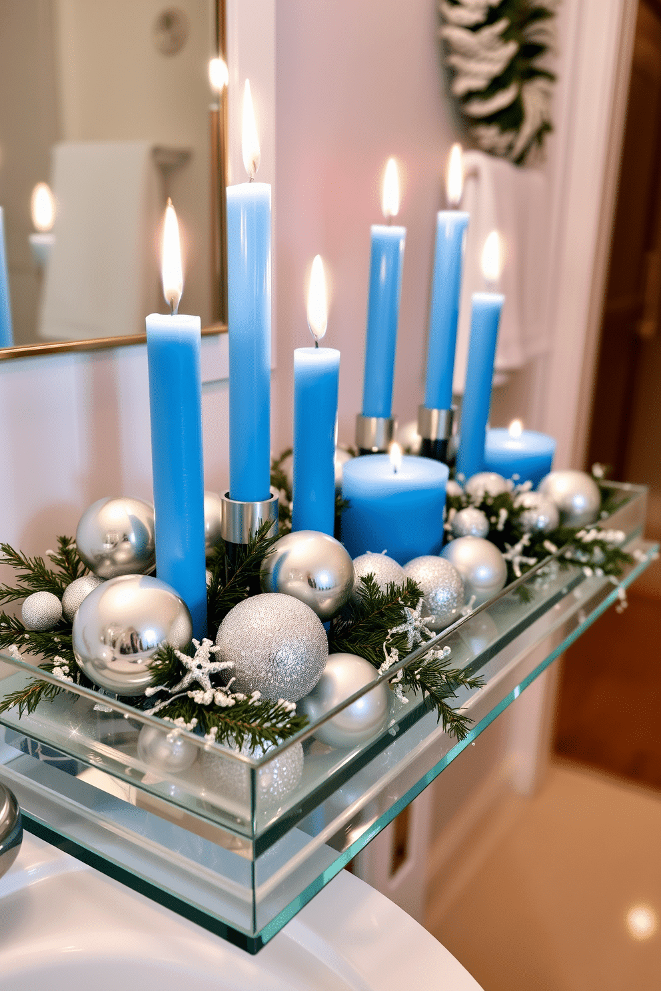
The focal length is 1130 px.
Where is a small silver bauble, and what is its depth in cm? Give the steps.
Location: (128, 631)
Edges: (87, 676), (168, 585)
Size in the image = √((168 - 87)² + (676 - 585)²) = 122 px
True size ≈ 7.5 cm
Depth = focal length × true size / size in the image = 1130 × 7.5 / 122 = 69.5 cm
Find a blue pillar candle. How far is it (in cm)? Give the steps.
Location: (176, 440)
Edges: (168, 208), (194, 637)
Size in the image = √((194 - 168)² + (637 - 208)²) = 430 px
True size ≈ 27.6 cm
Depth = focal length × true size / size in the image = 1130 × 27.6 / 430 = 72.5 cm
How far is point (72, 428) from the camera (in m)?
0.883
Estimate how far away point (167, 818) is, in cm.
67.1
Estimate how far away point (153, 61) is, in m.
0.887
